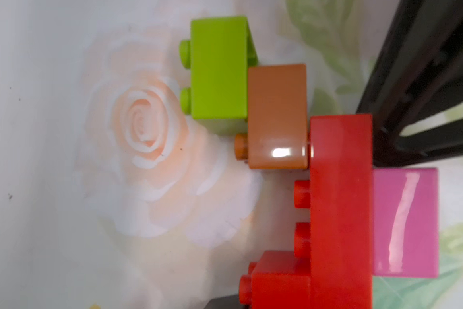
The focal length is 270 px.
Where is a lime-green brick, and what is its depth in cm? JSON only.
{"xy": [219, 76], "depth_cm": 9.7}
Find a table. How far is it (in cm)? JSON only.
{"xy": [17, 162], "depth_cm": 13.8}
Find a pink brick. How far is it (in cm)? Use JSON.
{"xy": [405, 222], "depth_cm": 9.3}
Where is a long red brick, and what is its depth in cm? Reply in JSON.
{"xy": [340, 162], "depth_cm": 8.9}
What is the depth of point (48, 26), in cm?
13.5
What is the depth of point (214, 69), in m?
0.097
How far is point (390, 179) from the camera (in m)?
0.095
